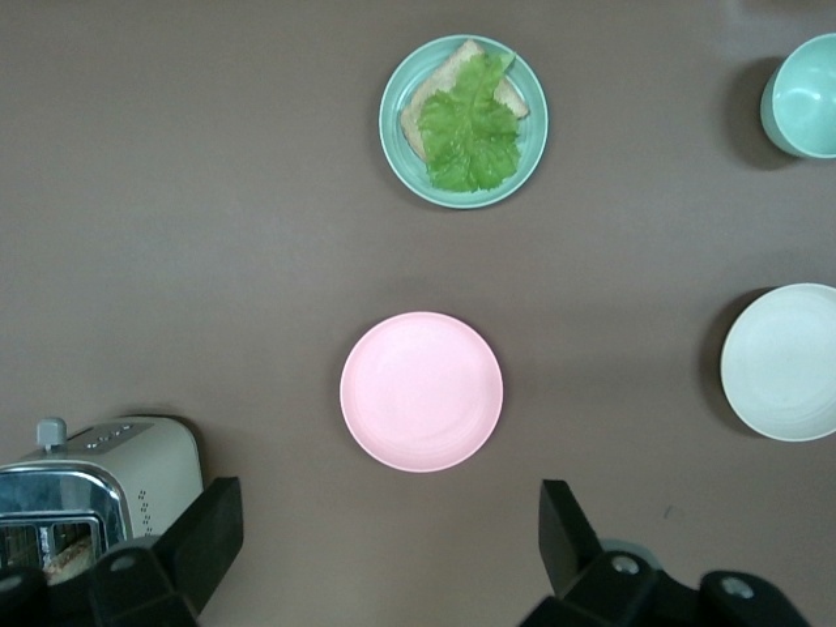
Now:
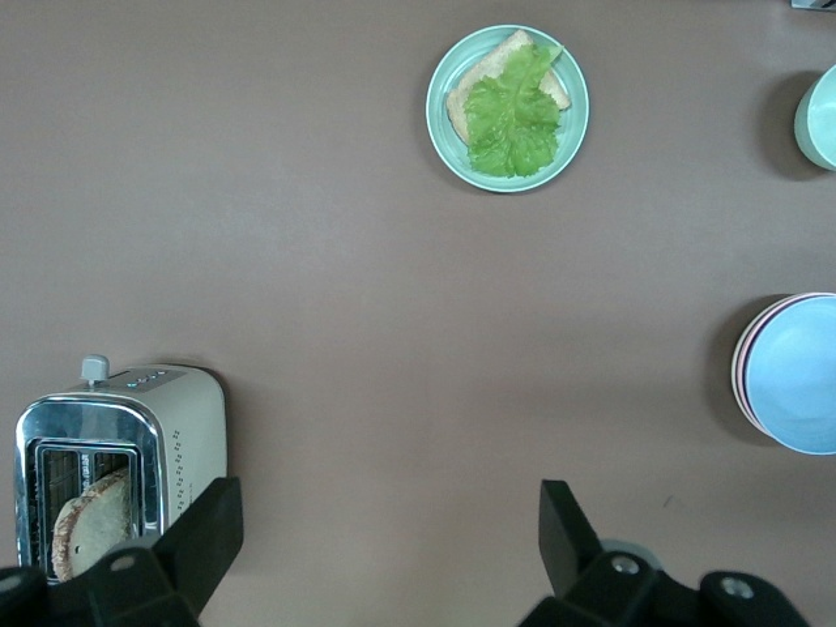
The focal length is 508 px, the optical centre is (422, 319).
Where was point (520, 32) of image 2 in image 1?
[469, 41]
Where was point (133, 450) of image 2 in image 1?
[94, 517]
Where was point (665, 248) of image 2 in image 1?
[640, 251]
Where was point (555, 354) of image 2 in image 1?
[537, 370]
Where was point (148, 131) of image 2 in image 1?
[94, 175]
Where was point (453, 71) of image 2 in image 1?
[405, 87]
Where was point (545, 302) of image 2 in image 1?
[521, 317]
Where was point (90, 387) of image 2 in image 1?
[47, 453]
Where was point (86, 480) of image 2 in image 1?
[47, 554]
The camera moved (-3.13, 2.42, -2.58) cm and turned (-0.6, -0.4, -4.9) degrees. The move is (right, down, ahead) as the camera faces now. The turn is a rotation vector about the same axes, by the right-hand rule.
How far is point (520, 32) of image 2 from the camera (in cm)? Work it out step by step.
In image 1: (469, 41)
Lens distortion: small
Corrected for the turn = (469, 41) rotated by (0.6, 0.4, 4.9) degrees = (497, 39)
Disparity in x = 497 − 520 = -23 px
Pixels from centre = 497 − 422 = 75 px
Depth = (focal length × move right − pixels from centre × move ahead) ÷ disparity = (508 × (-3.13) − 75 × (-2.58)) ÷ (-23) = (-1590.04 − (-193.5)) ÷ (-23) = -1396.54 ÷ (-23) = 60.7 cm
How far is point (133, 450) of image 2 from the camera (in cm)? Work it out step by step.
In image 1: (94, 517)
Lens distortion: small
Corrected for the turn = (94, 517) rotated by (0.6, 0.4, 4.9) degrees = (85, 482)
Disparity in x = 85 − 133 = -48 px
Pixels from centre = 85 − 422 = -337 px
Depth = (focal length × move right − pixels from centre × move ahead) ÷ disparity = (508 × (-3.13) − (-337) × (-2.58)) ÷ (-48) = (-1590.04 − 869.46) ÷ (-48) = -2459.5 ÷ (-48) = 51.2 cm
